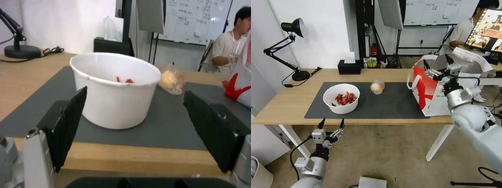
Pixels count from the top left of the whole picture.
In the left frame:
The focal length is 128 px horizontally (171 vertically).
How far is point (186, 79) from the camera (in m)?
0.675
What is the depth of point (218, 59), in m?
1.821
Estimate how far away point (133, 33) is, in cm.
282.2
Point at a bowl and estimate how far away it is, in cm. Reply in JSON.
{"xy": [115, 88], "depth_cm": 24.7}
